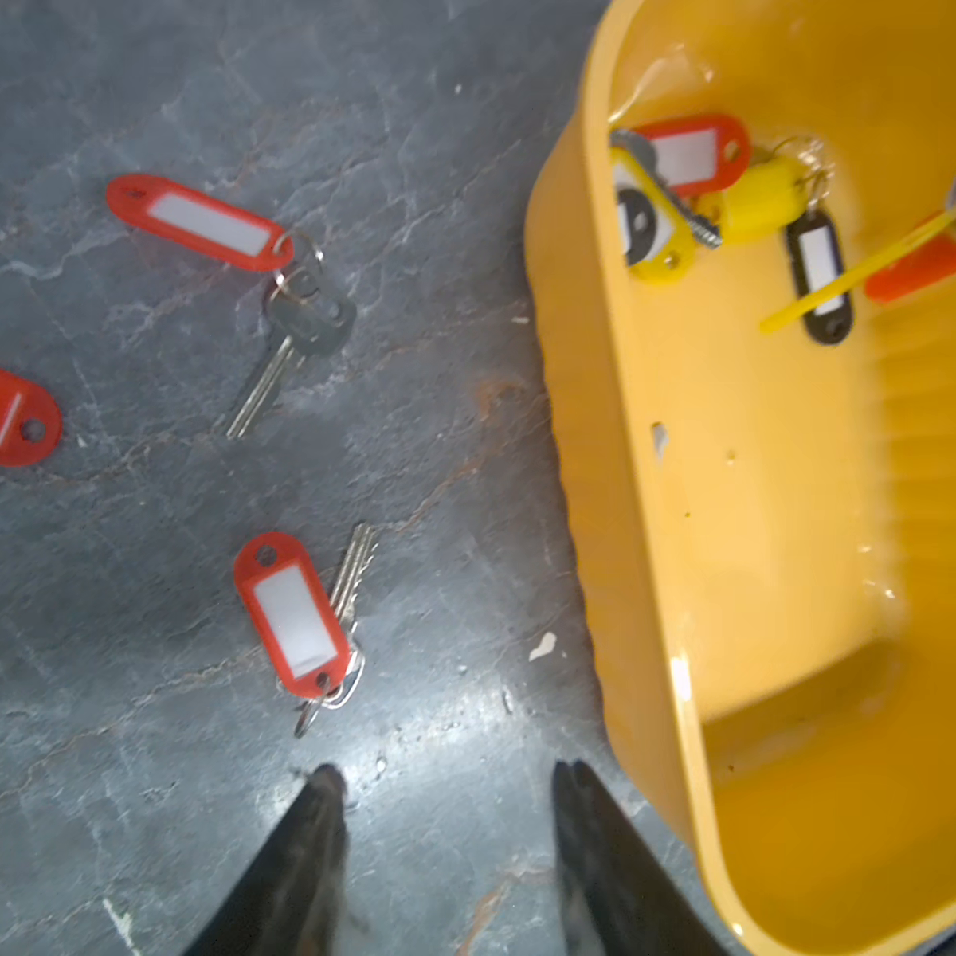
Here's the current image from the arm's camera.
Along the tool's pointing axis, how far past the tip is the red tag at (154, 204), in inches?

approx. 3.9 inches

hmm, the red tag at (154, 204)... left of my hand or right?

left

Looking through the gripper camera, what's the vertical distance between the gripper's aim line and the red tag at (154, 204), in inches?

3.4 inches up

